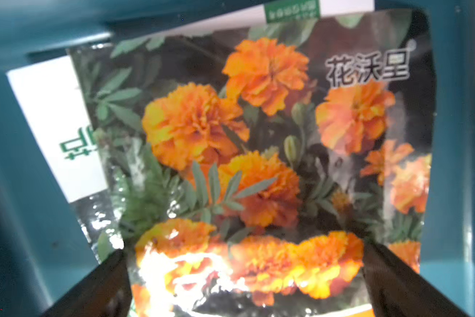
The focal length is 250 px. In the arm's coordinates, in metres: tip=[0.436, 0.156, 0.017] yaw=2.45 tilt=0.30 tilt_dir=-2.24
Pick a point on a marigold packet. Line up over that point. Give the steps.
Marigold packet: at (262, 134)
Spot straight below the gripper: (246, 267)
Gap right in the image: about 0.005 m
Gap up in the image: about 0.049 m
Image right, in the arm's axes = (cos(yaw), sin(yaw)) = (cos(2.45), sin(2.45)) = (-0.770, 0.638)
Image up, in the arm's axes = (-sin(yaw), cos(yaw)) = (-0.638, -0.770)
Move = gap right * image right + gap up * image up = 0.005 * (-0.770, 0.638) + 0.049 * (-0.638, -0.770) = (-0.035, -0.035) m
Goal = tip + move = (0.436, 0.156) + (-0.035, -0.035) = (0.401, 0.121) m
Length of the move = sqrt((-0.035)^2 + (-0.035)^2) = 0.049 m
Already lined up (within 0.02 m)? 0.049 >= 0.02, so no
